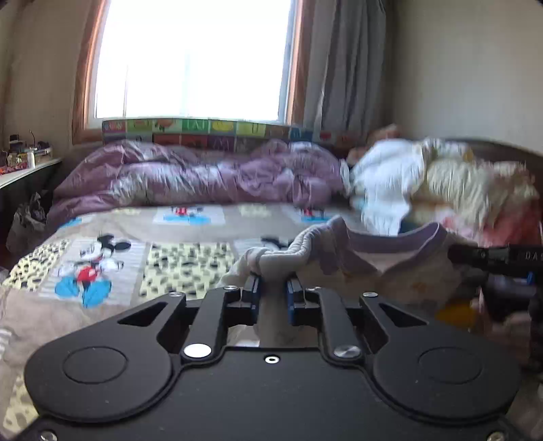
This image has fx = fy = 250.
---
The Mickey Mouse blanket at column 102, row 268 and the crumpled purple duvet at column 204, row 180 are 73 centimeters apart.
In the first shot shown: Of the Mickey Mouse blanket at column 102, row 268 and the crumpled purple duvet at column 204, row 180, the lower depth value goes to the Mickey Mouse blanket.
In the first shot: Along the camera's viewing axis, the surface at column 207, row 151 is 145 centimeters out.
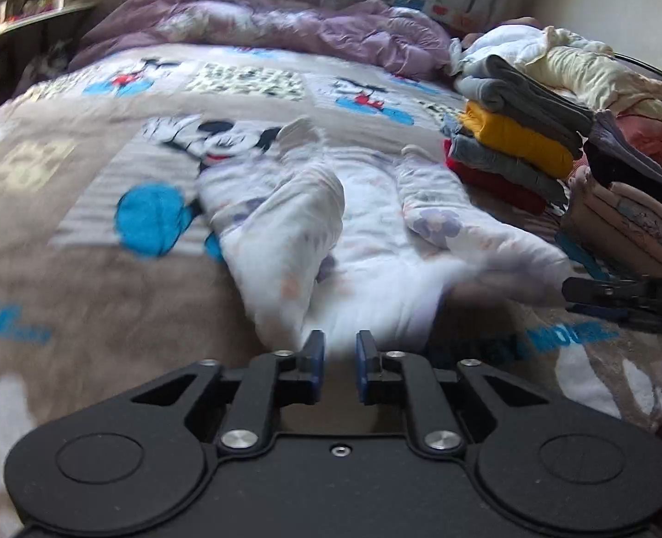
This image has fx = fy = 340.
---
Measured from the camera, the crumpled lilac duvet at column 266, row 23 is 110 centimeters away.
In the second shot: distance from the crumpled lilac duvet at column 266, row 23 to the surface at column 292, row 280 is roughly 135 centimeters
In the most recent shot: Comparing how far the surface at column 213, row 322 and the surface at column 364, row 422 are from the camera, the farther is the surface at column 213, row 322.
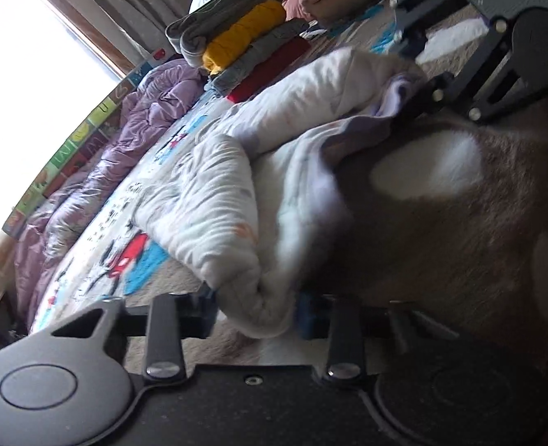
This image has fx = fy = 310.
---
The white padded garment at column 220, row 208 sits 15 centimeters from the camera.
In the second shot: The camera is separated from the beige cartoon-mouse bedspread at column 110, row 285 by 23 centimeters.
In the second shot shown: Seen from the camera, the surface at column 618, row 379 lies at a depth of 28 centimeters.
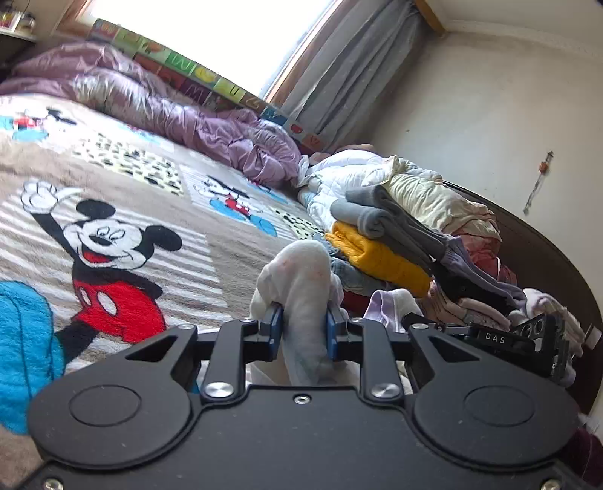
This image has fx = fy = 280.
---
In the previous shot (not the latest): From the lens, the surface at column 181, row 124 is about 114 centimeters away.
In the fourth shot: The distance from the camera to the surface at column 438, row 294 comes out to 55 centimeters.
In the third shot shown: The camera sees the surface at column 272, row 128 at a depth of 23 centimeters.
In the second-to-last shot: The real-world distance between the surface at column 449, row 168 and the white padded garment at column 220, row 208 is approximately 12 centimeters.
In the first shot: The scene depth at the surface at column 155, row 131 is 134 centimeters.
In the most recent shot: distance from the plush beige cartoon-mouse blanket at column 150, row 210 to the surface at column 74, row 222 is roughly 15 centimeters
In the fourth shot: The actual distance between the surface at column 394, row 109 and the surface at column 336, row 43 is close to 67 centimeters.
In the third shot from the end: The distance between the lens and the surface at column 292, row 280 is 22 centimeters.
